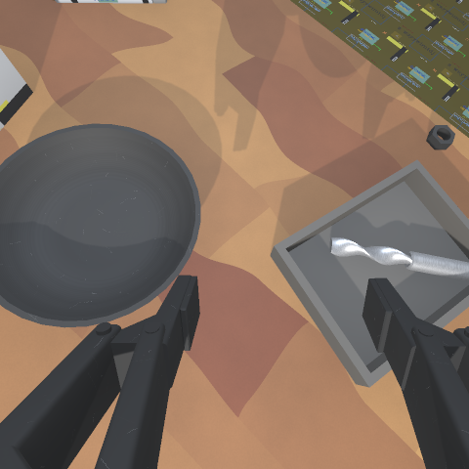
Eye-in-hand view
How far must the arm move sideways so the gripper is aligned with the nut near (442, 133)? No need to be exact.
right 13 centimeters
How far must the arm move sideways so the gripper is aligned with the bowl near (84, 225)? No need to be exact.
left 11 centimeters
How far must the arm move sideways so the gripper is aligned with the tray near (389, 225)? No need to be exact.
right 8 centimeters
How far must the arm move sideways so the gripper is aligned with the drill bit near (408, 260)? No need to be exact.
right 8 centimeters
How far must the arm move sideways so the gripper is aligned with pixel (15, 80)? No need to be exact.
left 17 centimeters
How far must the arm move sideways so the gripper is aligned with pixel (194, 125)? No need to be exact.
left 6 centimeters
